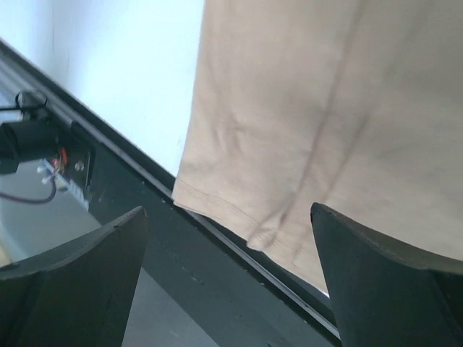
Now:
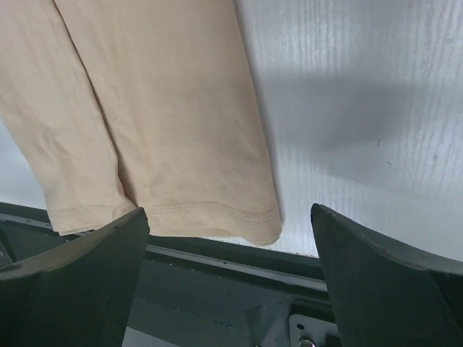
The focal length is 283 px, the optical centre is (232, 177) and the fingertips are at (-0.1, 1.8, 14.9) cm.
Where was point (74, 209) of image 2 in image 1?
[208, 195]
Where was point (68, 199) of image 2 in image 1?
[209, 186]
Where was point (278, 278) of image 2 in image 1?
out of view
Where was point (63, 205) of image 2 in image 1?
[200, 187]
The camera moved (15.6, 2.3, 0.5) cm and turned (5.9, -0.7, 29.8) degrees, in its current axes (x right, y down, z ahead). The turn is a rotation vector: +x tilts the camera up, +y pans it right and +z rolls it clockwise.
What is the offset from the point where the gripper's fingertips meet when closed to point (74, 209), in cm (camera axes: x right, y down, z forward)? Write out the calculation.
Match in image 1: (208, 195)
Lens distortion: small
Without the rotation = (208, 195) rotated by (-5.9, 0.7, -29.8) degrees = (231, 232)
Parallax in x = 231 − 74 = 157 px
Pixels from centre = 231 − 232 = -1 px
Depth = (focal length × move right − pixels from centre × move ahead) / parallax = (283 × 15.6 − (-1) × 0.5) / 157 = (4414.8 − (-0.5)) / 157 = 4415.3 / 157 = 28.1 cm
Right of the camera = (x − centre x) × depth / focal length = (74 − 232) × 28.1 / 283 = -15.7 cm
Down from the camera = (y − centre y) × depth / focal length = (209 − 177) × 28.1 / 283 = 3.2 cm
Offset = (right, down, depth) − fingertips = (-15.7, 3.2, 28.1) − (-0.1, 1.8, 14.9) = (-15.6, 1.4, 13.2) cm
Would closing now pinch that exact spot? no
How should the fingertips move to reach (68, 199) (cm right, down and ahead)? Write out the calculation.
Match in image 1: (209, 186)
Lens distortion: small
Without the rotation = (209, 186) rotated by (-5.9, 0.7, -29.8) degrees = (227, 224)
Parallax in x = 227 − 68 = 159 px
Pixels from centre = 227 − 232 = -5 px
Depth = (focal length × move right − pixels from centre × move ahead) / parallax = (283 × 15.6 − (-5) × 0.5) / 159 = (4414.8 − (-2.5)) / 159 = 4417.3 / 159 = 27.8 cm
Right of the camera ≈ -16.3 cm
Down from the camera ≈ 2.2 cm
Offset = (right, down, depth) − fingertips = (-16.3, 2.2, 27.8) − (-0.1, 1.8, 14.9) = (-16.2, 0.4, 12.9) cm
Would closing now pinch that exact spot? no
